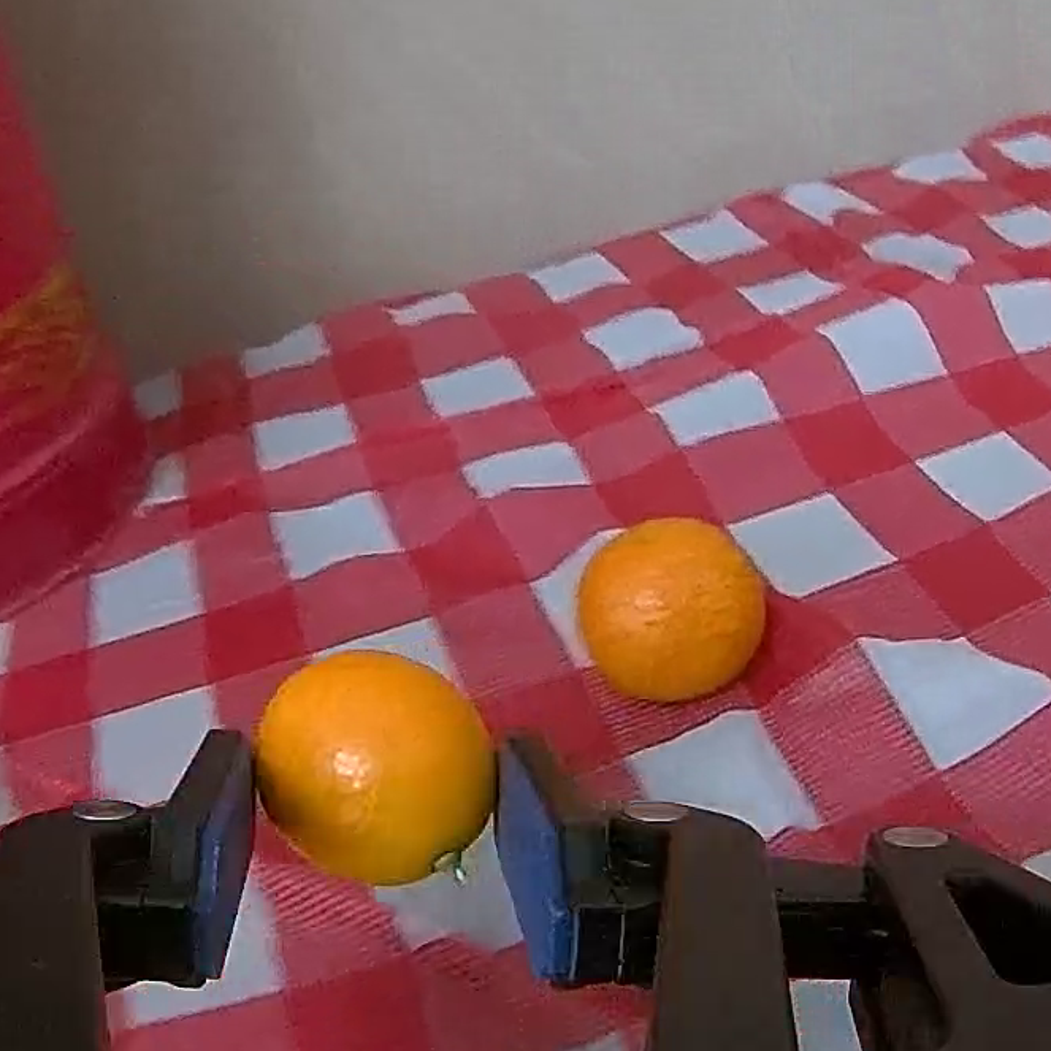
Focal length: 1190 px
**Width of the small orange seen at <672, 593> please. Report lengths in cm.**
3.9

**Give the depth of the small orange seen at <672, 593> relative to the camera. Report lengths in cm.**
23.1

